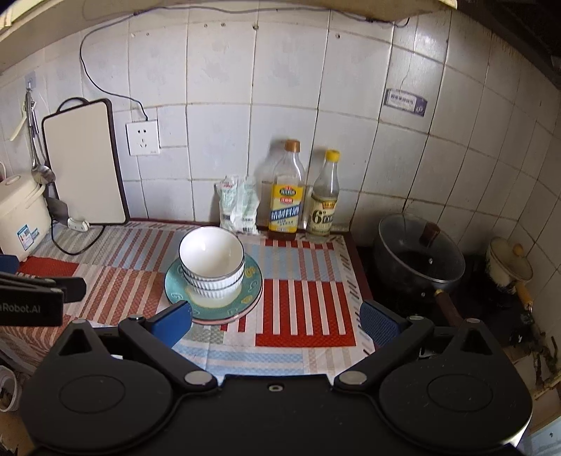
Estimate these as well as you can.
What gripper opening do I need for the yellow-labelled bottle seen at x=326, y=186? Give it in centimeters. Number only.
6.3
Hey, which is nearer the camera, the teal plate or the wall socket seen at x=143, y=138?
teal plate
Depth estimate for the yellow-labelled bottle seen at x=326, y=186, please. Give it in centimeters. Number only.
60.8
